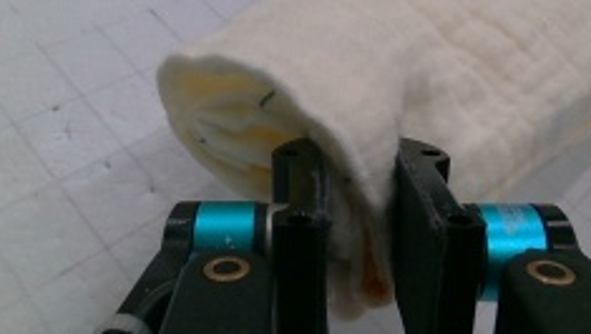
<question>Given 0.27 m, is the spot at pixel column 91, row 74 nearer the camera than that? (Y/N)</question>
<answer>Y.</answer>
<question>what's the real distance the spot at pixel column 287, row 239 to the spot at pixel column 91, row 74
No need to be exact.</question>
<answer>Close to 0.12 m.</answer>
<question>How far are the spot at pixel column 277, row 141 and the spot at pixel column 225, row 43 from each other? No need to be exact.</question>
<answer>My estimate is 0.02 m.</answer>
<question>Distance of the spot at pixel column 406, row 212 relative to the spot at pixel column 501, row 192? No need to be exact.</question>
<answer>The distance is about 0.06 m.</answer>
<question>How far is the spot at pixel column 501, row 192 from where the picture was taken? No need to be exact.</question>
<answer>0.14 m or so.</answer>
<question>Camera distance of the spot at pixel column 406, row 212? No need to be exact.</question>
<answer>The depth is 0.09 m.</answer>
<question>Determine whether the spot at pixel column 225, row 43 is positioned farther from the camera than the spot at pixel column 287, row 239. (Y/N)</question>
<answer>Y.</answer>
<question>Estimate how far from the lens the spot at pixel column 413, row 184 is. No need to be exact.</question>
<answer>Depth: 0.09 m.</answer>
